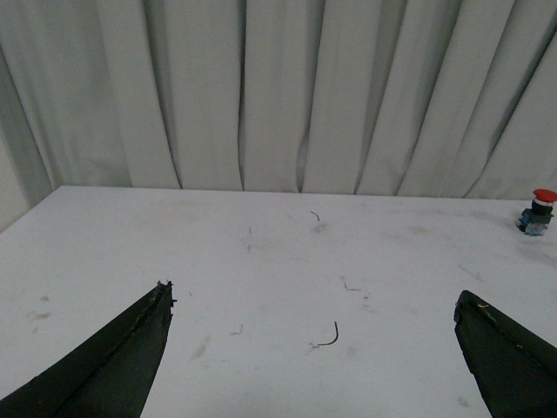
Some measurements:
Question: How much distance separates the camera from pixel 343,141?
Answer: 625mm

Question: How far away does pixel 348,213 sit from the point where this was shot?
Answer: 646mm

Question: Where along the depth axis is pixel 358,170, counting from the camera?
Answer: 671mm

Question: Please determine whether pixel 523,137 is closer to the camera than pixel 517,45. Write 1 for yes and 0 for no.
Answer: 0

